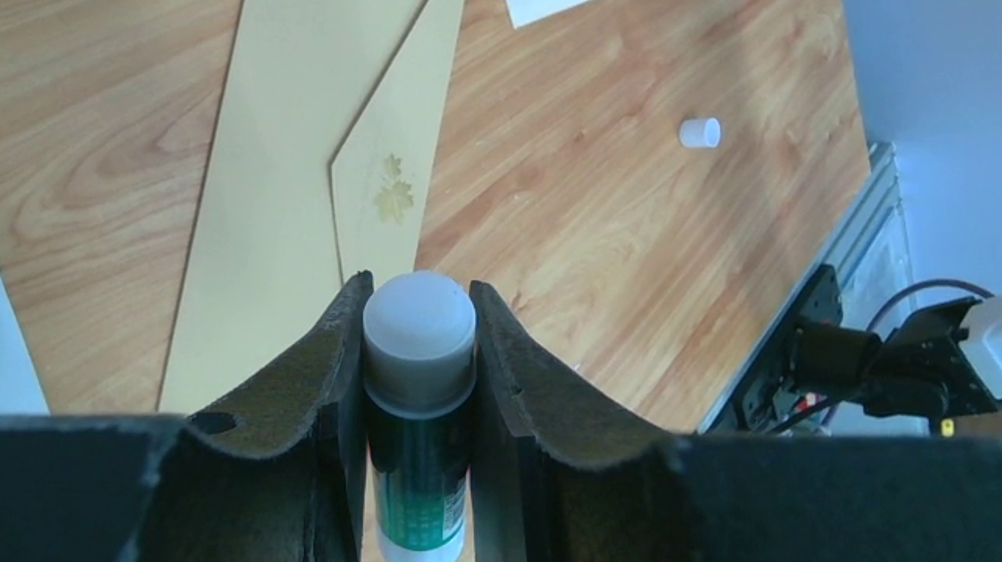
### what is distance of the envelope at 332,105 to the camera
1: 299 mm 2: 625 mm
1

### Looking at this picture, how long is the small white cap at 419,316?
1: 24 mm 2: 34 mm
1

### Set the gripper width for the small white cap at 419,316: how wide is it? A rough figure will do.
17 mm

